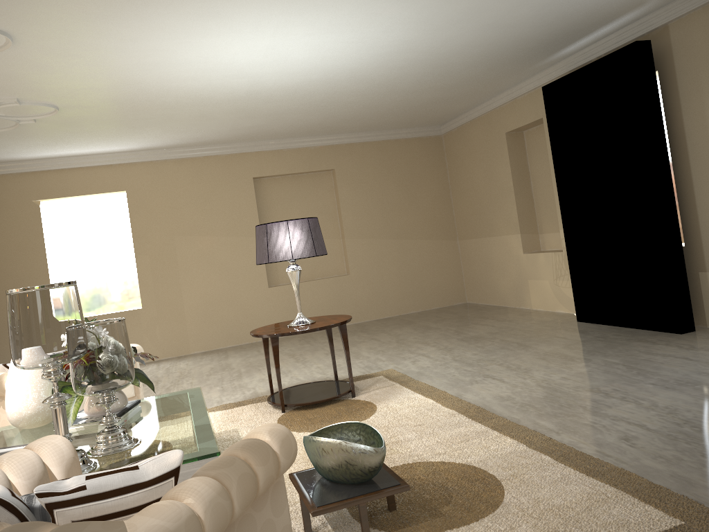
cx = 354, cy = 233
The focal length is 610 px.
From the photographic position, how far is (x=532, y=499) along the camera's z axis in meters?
2.13

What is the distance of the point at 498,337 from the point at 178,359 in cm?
354

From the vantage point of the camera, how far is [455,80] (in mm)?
5748

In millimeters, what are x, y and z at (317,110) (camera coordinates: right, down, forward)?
(-374, -1238, 6190)

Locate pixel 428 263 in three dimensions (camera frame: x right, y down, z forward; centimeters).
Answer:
(96, 39, 796)

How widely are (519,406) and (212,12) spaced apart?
2.73 meters

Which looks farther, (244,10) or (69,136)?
(69,136)

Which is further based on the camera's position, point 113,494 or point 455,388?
point 455,388

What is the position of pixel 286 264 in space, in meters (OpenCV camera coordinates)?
(-0.83, 0.38, 7.56)

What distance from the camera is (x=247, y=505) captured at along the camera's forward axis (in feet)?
4.34

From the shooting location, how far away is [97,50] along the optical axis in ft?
12.3

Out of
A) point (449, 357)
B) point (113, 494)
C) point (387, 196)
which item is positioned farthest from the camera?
point (387, 196)

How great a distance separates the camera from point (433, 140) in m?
8.08

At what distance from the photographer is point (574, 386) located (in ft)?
11.4

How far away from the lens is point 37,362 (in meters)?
2.10

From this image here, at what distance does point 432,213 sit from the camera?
26.3 ft

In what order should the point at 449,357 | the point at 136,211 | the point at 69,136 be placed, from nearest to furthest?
the point at 449,357
the point at 69,136
the point at 136,211

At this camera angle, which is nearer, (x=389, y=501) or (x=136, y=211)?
(x=389, y=501)

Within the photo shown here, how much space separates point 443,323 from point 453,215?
2.01 m

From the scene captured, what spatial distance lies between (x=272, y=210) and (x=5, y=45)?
4.27 m

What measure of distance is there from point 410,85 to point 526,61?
3.44ft

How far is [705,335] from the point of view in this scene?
4256 millimetres

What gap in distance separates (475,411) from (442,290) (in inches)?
189
